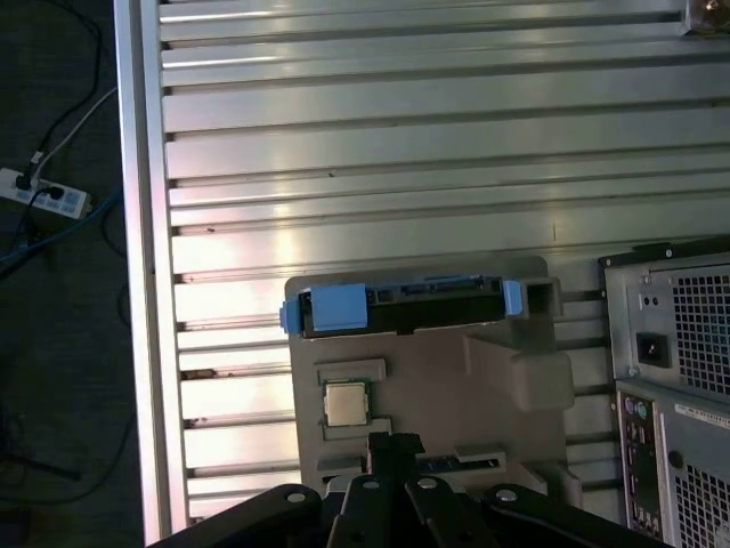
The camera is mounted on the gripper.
Is the width of the small square chip at pixel (345, 402) above 0.02 metres? Yes or no?
Yes.
Distance, the small square chip at pixel (345, 402) to the grey holder at pixel (456, 389)? Use m.
0.092 metres.
